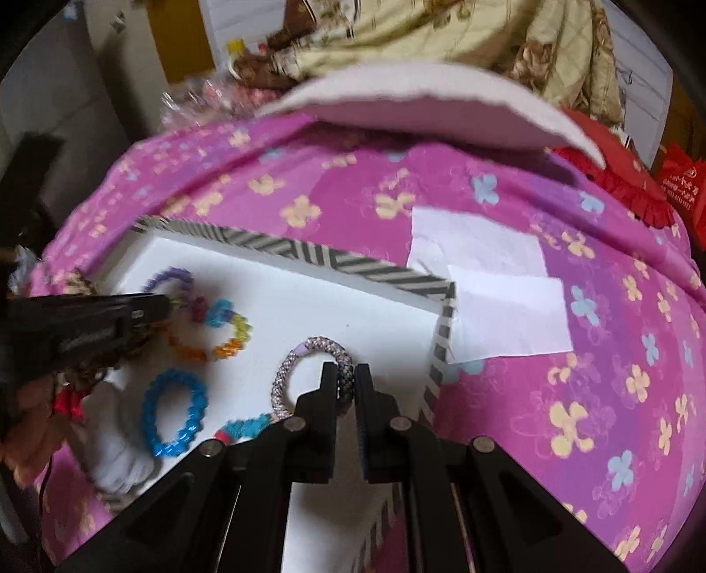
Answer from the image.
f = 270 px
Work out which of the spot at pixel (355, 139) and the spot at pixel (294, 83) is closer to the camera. the spot at pixel (355, 139)
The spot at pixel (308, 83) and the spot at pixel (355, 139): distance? 10.7 centimetres
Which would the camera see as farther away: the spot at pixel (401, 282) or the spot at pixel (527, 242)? the spot at pixel (527, 242)
